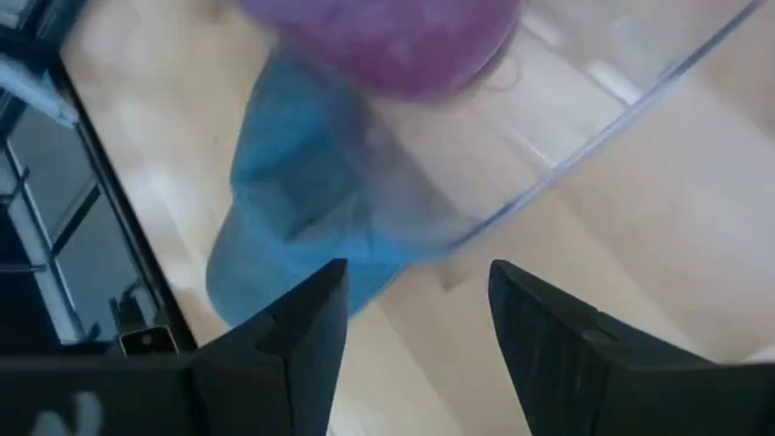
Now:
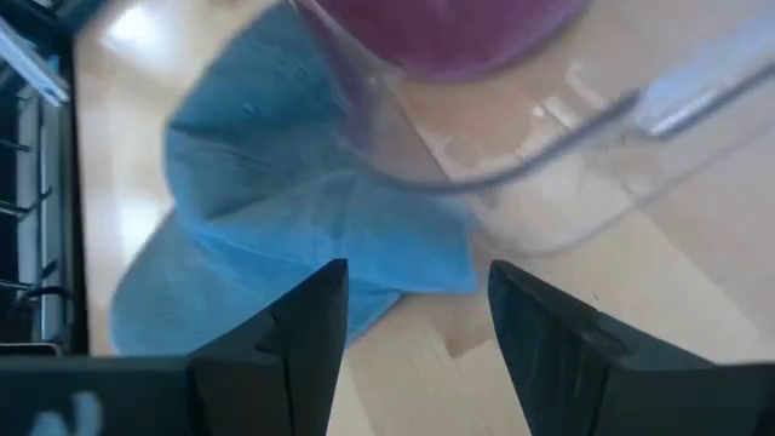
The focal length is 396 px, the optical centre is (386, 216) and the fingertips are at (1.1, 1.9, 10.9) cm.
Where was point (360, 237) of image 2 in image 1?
[384, 240]
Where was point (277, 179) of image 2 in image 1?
[316, 200]
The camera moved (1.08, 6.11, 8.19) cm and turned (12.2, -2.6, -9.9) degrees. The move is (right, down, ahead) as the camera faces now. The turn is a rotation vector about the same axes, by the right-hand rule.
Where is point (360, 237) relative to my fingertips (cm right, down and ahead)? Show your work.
Match in image 1: (384, 240)
Lens distortion: small
With the camera's turn undone = (384, 240) rotated by (-12.2, 2.6, 9.9) degrees = (390, 328)
Parallax in y = 328 - 237 = 91 px
Pixels from centre = 328 - 216 = 112 px
Depth = (focal length * move down - pixels from centre * move ahead) / parallax = (396 * 6.11 - 112 * 8.19) / 91 = (2419.56 - 917.28) / 91 = 1502.28 / 91 = 16.5 cm
Right of the camera = (x - centre x) * depth / focal length = (360 - 386) * 16.5 / 396 = -1.1 cm
Down from the camera = (y - centre y) * depth / focal length = (237 - 216) * 16.5 / 396 = 0.9 cm
From the fingertips = (right, down, depth) - fingertips = (-1.1, 0.9, 16.5) - (1.1, 1.9, 10.9) = (-2.2, -1.0, 5.6) cm
Is that point where the fingertips would close? no
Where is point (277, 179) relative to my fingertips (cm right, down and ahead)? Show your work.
Match in image 1: (316, 200)
Lens distortion: small
With the camera's turn undone = (316, 200) rotated by (-12.2, 2.6, 9.9) degrees = (330, 274)
Parallax in y = 274 - 179 = 95 px
Pixels from centre = 274 - 216 = 58 px
Depth = (focal length * move down - pixels from centre * move ahead) / parallax = (396 * 6.11 - 58 * 8.19) / 95 = (2419.56 - 475.02) / 95 = 1944.54 / 95 = 20.5 cm
Right of the camera = (x - centre x) * depth / focal length = (277 - 386) * 20.5 / 396 = -5.6 cm
Down from the camera = (y - centre y) * depth / focal length = (179 - 216) * 20.5 / 396 = -1.9 cm
From the fingertips = (right, down, depth) - fingertips = (-5.6, -1.9, 20.5) - (1.1, 1.9, 10.9) = (-6.7, -3.8, 9.6) cm
Is that point where the fingertips would close? no
